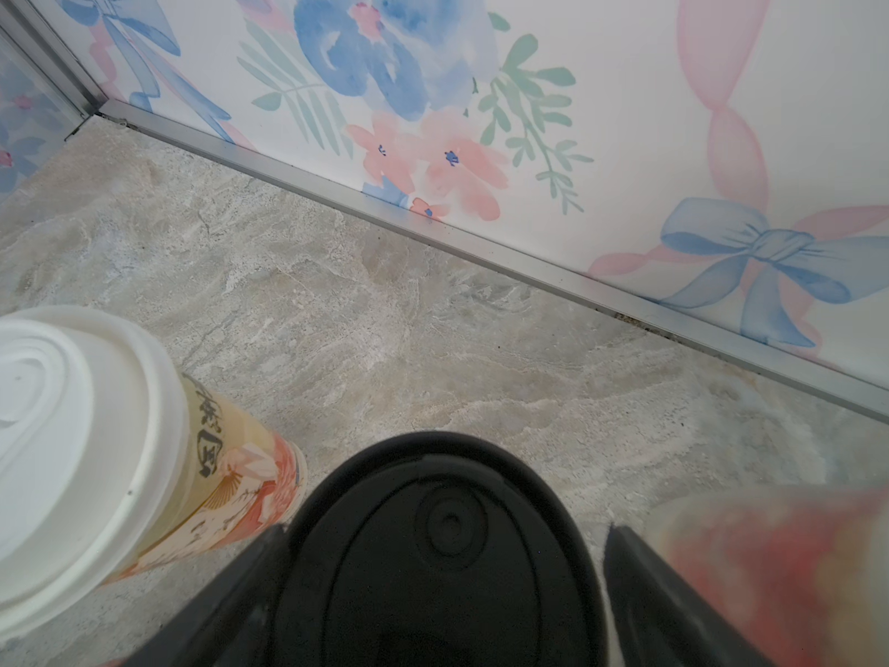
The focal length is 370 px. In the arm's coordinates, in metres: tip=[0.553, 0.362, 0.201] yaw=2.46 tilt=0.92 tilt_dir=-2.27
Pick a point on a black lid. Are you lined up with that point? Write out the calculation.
Black lid: pixel (441, 554)
Going straight down, the gripper lands at: (457, 546)
Gap right in the image ≈ -0.004 m
Gap up in the image ≈ -0.002 m
Image right, in the arm's axes = (cos(yaw), sin(yaw)) = (cos(2.46), sin(2.46)) = (-0.777, 0.630)
Image up, in the arm's axes = (-sin(yaw), cos(yaw)) = (-0.630, -0.777)
Move = gap right × image right + gap up × image up = -0.004 × (-0.777, 0.630) + (-0.002) × (-0.630, -0.777) = (0.004, -0.001) m
Goal = tip + move = (0.553, 0.362) + (0.004, -0.001) = (0.557, 0.361) m
Distance to move = √(0.004² + (-0.001)²) = 0.004 m
Lined up (within 0.02 m)? 0.004 < 0.02, so yes
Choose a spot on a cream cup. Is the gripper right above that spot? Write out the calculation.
Cream cup: pixel (61, 450)
Going straight down, the gripper lands at: (457, 546)
Gap right in the image ≈ -0.105 m
Gap up in the image ≈ 0.020 m
Image right, in the arm's axes = (cos(yaw), sin(yaw)) = (cos(2.46), sin(2.46)) = (-0.777, 0.630)
Image up, in the arm's axes = (-sin(yaw), cos(yaw)) = (-0.630, -0.777)
Move = gap right × image right + gap up × image up = -0.105 × (-0.777, 0.630) + 0.020 × (-0.630, -0.777) = (0.069, -0.082) m
Goal = tip + move = (0.553, 0.362) + (0.069, -0.082) = (0.622, 0.280) m
Distance to move = √(0.069² + (-0.082)²) = 0.107 m
Lined up (within 0.02 m)? 0.107 ≥ 0.02, so no
